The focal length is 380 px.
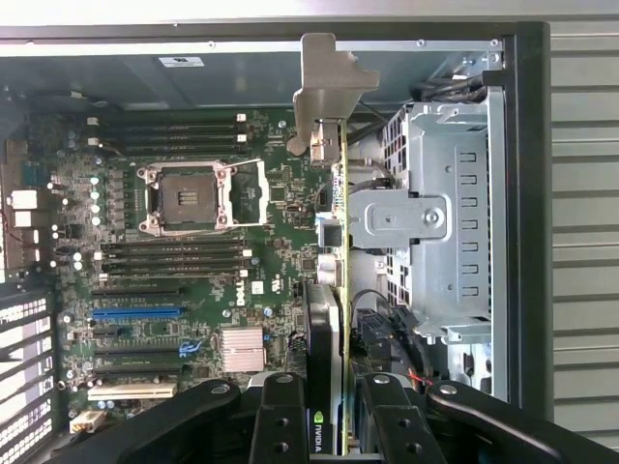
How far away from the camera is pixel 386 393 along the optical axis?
0.324 feet

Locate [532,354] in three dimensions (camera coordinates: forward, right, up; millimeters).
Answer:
(256, 152, -80)

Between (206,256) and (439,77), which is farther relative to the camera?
(206,256)

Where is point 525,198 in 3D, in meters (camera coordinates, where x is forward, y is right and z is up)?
(0.252, 0.145, 0.025)

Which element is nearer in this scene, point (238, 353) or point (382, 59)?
point (382, 59)

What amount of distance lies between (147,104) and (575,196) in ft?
1.488

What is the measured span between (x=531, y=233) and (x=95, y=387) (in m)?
0.424

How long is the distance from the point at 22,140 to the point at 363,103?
33.3cm

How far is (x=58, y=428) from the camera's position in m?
0.389

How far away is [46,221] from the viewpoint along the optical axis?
38.2 centimetres

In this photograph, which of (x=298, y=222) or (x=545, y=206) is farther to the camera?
(x=298, y=222)

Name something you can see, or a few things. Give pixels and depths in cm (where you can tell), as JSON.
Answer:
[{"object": "motherboard", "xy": [193, 242], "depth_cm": 39.2}, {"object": "gpu", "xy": [334, 289]}, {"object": "empty processor socket", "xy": [185, 199], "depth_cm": 39.2}, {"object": "metal drive cage", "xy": [445, 223], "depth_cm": 31.9}]

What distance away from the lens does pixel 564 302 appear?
399 millimetres

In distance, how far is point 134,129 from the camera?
388 mm

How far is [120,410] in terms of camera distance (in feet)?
1.299

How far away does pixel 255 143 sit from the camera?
0.394 metres

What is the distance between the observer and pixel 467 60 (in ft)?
0.909

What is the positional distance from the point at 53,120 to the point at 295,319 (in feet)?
1.055
